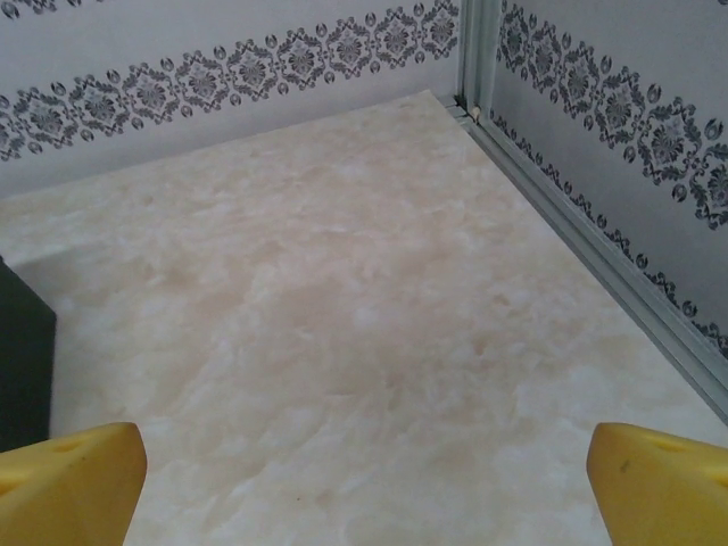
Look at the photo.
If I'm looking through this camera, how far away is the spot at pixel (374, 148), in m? 0.518m.
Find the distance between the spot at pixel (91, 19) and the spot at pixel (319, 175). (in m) 0.277m.
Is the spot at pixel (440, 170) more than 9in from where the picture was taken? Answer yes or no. Yes.
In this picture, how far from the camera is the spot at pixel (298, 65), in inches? 21.2in.
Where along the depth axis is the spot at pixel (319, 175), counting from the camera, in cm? 49.4cm.
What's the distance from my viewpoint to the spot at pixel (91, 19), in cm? 45.2cm.
